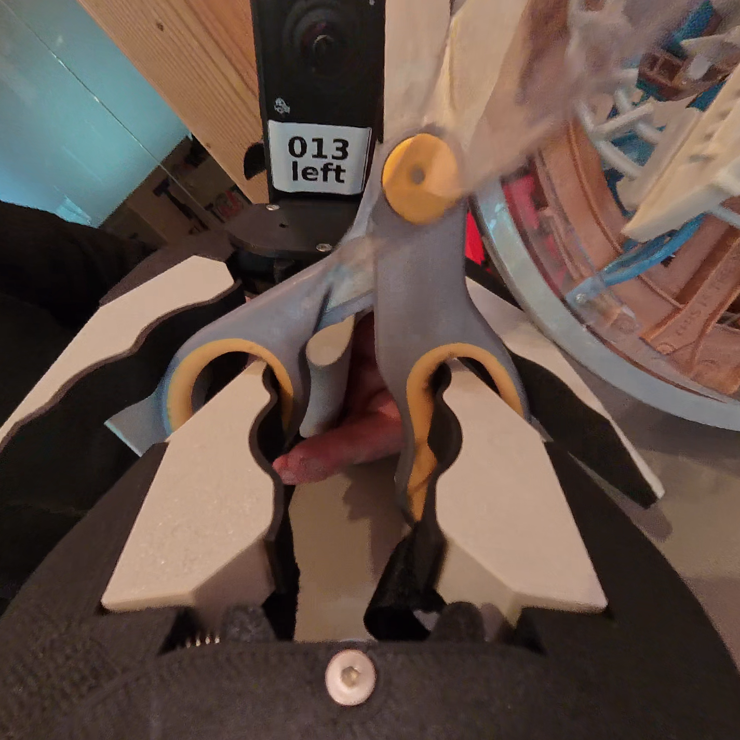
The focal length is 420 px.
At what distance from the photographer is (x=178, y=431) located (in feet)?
0.30

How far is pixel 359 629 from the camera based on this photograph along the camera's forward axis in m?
0.19

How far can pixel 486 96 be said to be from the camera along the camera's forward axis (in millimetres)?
86

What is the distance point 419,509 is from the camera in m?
0.12

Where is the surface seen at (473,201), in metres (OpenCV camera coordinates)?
(0.026, -0.042, 0.110)

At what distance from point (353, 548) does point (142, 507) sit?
0.17m

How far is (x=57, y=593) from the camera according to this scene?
5.8 centimetres

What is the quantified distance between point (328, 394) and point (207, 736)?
134mm

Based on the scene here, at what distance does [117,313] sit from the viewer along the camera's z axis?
0.12m

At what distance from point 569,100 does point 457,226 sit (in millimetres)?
32

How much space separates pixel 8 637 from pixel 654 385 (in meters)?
0.15

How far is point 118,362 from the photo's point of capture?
0.341 ft

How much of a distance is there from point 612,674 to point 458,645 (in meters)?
0.02

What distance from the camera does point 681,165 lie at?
3.72 inches

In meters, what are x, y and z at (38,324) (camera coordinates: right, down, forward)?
(-0.248, -0.032, 0.305)

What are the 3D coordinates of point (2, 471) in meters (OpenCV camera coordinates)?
(-0.193, 0.054, 0.210)

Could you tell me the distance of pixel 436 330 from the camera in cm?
11.1
